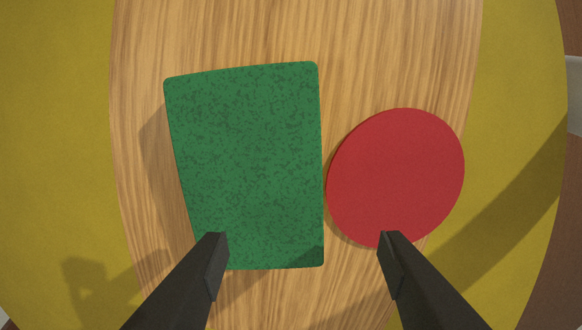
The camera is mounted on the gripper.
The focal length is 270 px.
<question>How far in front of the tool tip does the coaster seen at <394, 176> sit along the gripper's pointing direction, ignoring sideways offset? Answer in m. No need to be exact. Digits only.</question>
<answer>0.05</answer>
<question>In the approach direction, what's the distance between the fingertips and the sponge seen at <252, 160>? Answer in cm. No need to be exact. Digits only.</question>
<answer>2</answer>
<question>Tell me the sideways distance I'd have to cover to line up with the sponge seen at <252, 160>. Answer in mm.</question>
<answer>25 left</answer>
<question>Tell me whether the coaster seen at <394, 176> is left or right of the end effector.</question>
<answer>right</answer>
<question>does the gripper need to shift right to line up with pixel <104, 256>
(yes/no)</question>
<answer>no</answer>
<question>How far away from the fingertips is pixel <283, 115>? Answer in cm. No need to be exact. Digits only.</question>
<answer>6</answer>
